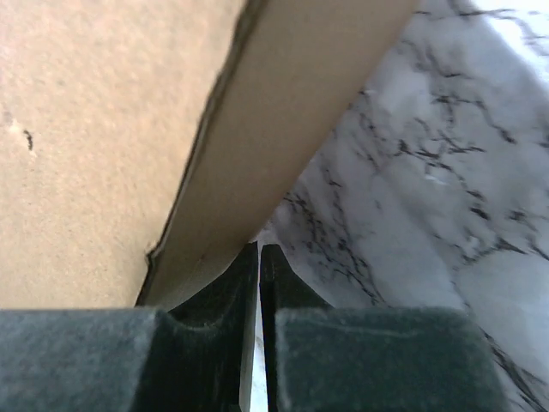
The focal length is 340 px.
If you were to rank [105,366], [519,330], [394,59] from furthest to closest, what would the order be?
[394,59] → [519,330] → [105,366]

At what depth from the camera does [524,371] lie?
0.091 m

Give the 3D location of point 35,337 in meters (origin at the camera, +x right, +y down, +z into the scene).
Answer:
(-0.023, 0.013, 0.032)

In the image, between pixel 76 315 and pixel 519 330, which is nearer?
pixel 76 315

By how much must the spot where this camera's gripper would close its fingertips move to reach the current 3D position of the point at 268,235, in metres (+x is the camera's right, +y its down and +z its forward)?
(0.003, -0.005, 0.016)

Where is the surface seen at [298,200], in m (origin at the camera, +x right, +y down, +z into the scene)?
(0.010, -0.003, 0.150)

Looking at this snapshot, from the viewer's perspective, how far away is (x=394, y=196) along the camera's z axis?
0.116 metres

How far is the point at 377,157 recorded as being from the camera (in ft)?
0.393

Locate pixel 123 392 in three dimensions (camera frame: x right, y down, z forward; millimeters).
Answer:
(-13, 16, 29)

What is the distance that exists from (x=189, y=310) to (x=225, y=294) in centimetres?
1.3

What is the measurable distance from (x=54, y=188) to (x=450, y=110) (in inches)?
4.40

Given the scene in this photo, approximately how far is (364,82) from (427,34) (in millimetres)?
24

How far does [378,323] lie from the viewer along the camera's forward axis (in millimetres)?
33

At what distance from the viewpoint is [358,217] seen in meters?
0.127

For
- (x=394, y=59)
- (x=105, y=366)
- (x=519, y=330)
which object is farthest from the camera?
(x=394, y=59)

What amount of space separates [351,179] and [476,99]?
48 millimetres

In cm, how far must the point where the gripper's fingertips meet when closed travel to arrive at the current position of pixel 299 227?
2.0

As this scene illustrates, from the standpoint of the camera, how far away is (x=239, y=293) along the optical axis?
90mm

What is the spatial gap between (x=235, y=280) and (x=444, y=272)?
0.065 m

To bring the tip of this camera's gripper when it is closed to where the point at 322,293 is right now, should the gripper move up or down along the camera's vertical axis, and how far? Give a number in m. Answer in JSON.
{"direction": "down", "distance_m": 0.018}

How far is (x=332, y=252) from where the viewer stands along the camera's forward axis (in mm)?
137

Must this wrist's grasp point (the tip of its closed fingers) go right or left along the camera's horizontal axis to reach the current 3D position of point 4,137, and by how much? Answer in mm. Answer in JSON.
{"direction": "left", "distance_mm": 65}

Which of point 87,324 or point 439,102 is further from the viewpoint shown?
point 439,102

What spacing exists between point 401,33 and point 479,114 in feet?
0.126

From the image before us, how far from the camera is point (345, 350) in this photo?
3.2 centimetres

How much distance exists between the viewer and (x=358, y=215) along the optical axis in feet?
0.416

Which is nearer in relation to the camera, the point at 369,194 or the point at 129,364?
the point at 129,364
